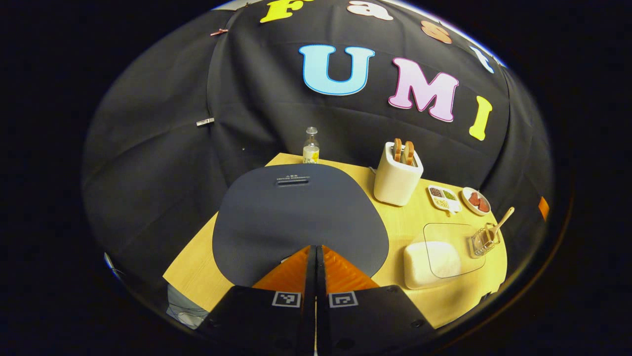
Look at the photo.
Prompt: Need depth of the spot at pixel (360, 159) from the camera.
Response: 27.7 in

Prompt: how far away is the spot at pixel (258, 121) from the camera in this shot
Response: 27.4 in

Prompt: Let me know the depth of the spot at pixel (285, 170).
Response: 9.9 in

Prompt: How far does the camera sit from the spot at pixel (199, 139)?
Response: 24.7 in

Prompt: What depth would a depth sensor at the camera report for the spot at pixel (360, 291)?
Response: 2.6 in

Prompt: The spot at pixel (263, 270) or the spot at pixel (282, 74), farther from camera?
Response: the spot at pixel (282, 74)

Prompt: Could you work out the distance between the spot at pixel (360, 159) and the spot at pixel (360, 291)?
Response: 27.1 in

